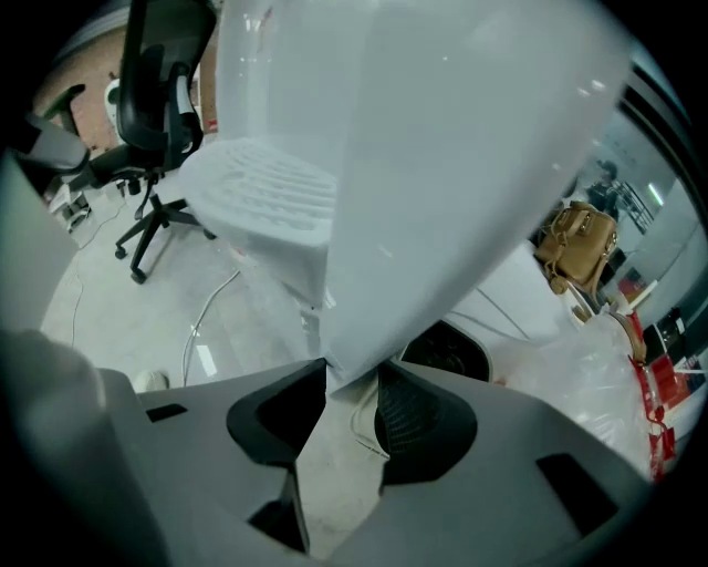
1. distance from camera to point column 461, row 323? No need to be exact.
0.34m
2. Tell me if point column 328, row 414 is nearer to the camera than 0.18m. Return a boolean.
false
3. Which lies at a shorter distance from the camera: point column 501, row 322 or point column 345, row 411?
point column 501, row 322
